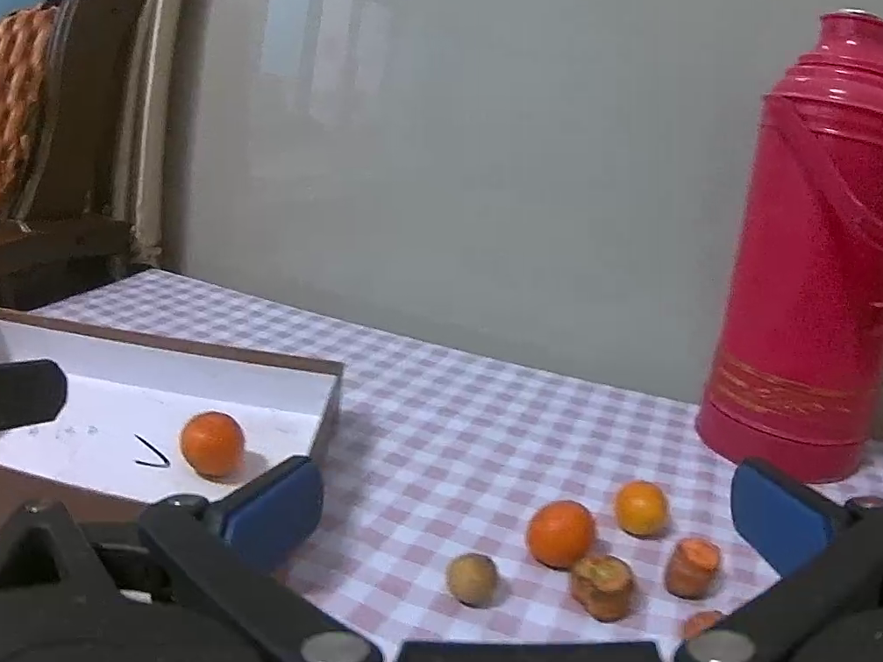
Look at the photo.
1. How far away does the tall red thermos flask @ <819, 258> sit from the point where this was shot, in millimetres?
Looks like 446 millimetres.
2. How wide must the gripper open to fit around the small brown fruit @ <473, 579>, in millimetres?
About 27 millimetres.
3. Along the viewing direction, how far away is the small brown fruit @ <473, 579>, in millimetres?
Roughly 301 millimetres.
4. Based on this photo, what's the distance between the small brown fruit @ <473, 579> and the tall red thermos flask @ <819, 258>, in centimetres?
Best guess: 32.6 centimetres.
